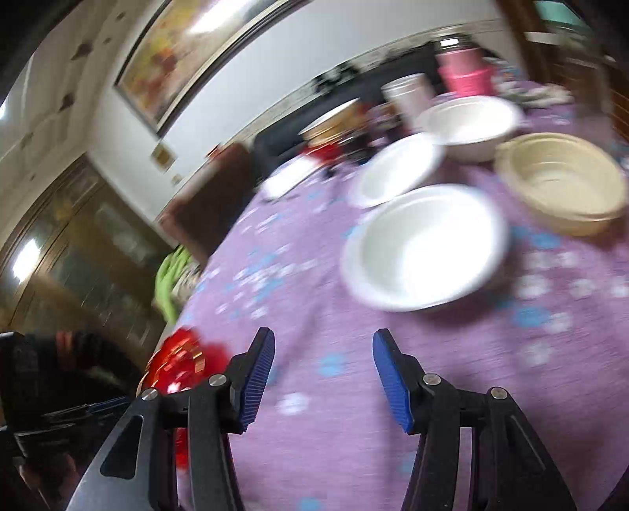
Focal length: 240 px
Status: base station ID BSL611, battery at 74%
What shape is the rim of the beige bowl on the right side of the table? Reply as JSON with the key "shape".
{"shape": "round"}
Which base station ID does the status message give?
The base station ID is BSL611.
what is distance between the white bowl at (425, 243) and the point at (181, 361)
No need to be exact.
328 mm.
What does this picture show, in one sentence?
A two-fingered gripper with blue pads faces a table with a purple patterned cloth, holding several bowls and other containers, in a room with a framed picture on the wall.
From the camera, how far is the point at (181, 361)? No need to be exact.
271 mm.
